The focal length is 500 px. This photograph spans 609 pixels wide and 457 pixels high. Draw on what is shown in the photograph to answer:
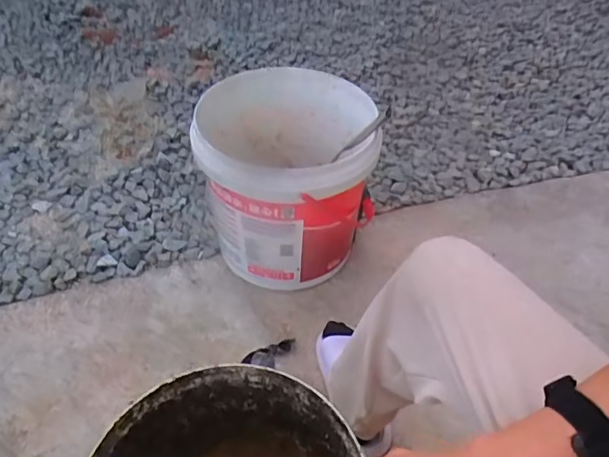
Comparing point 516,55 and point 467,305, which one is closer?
point 467,305

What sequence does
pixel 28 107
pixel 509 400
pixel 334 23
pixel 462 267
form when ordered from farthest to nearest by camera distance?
pixel 334 23
pixel 28 107
pixel 462 267
pixel 509 400

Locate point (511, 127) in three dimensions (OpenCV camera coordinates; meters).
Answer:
(0.599, -0.291, 1.444)

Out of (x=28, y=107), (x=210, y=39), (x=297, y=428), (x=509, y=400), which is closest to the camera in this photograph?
(x=509, y=400)

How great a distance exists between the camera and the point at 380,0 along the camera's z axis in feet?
6.153

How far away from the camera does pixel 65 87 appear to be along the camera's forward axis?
137.5 cm

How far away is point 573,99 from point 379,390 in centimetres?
136.9

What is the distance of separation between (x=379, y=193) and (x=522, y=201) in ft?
1.128

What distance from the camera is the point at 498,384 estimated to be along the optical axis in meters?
0.390

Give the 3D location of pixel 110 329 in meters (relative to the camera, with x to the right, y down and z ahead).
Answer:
(-0.347, 0.182, 0.893)

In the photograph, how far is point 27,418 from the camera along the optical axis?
77.7cm

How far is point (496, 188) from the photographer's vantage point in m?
1.248

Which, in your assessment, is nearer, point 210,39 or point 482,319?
point 482,319

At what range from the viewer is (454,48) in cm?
176.4

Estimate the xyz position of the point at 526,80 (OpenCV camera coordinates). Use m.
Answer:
(0.723, -0.480, 1.623)

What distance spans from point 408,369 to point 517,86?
4.539ft

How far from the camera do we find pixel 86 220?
3.510ft

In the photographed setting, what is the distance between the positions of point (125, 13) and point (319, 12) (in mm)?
677

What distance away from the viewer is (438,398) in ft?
1.486

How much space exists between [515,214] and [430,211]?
20.0 centimetres

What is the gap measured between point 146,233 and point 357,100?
51.6cm

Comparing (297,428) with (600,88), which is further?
(600,88)

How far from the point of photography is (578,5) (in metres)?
2.049
